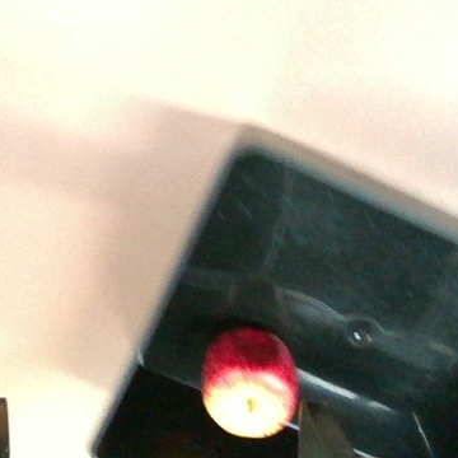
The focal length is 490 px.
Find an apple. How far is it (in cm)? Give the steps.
Position in the image: (248, 382)
Endpoints: (250, 327), (250, 438)
Apparent span = 438 - 327 = 111 px
Actual span ≈ 7.9 cm
Depth = focal length · actual span / apparent span = 490 · 7.9 / 111 = 34.9 cm
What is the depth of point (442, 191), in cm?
33.2
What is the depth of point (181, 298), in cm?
39.1
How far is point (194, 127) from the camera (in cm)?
33.6
